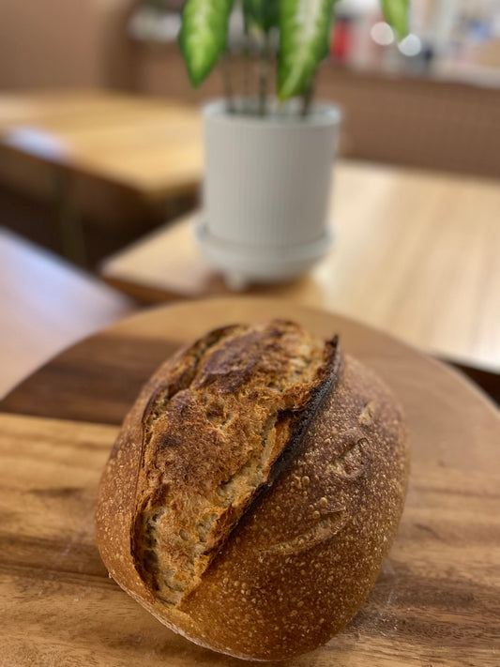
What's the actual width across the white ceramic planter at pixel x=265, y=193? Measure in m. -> 0.165 meters
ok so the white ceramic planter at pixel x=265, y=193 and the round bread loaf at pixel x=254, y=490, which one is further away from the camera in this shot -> the white ceramic planter
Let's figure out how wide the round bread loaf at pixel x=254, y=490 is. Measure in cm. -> 18.5 centimeters
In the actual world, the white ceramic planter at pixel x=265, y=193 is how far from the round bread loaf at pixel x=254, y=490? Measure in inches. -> 13.9 inches
